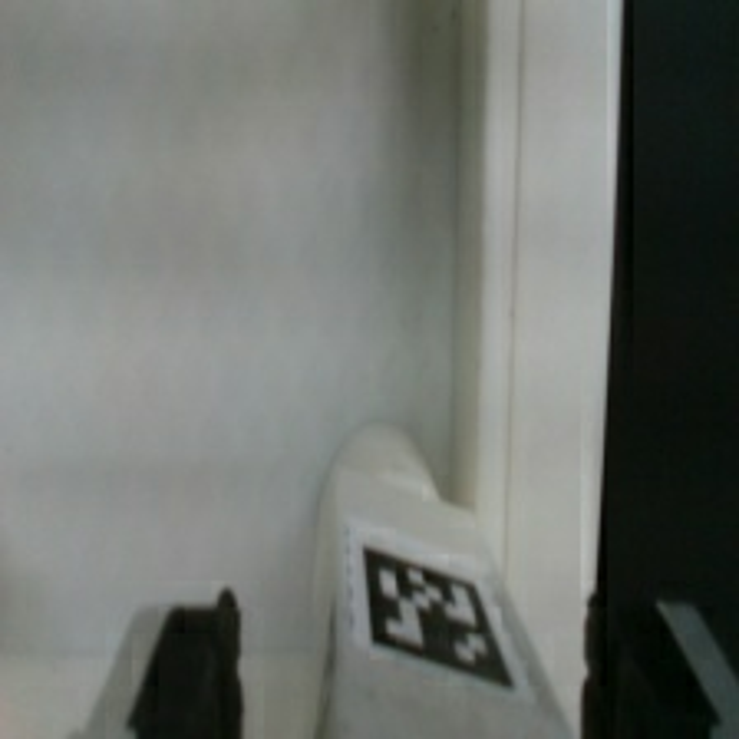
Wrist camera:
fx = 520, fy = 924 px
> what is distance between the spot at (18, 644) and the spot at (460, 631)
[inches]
Straight line: 5.0 inches.
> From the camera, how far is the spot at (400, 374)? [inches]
Roughly 5.5 inches.
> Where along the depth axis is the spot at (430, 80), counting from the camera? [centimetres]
It's about 13.3 centimetres away.
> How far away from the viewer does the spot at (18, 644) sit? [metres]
0.140 metres or so.
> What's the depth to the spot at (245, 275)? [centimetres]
Depth: 13.5 centimetres.
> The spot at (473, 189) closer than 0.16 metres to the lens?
Yes
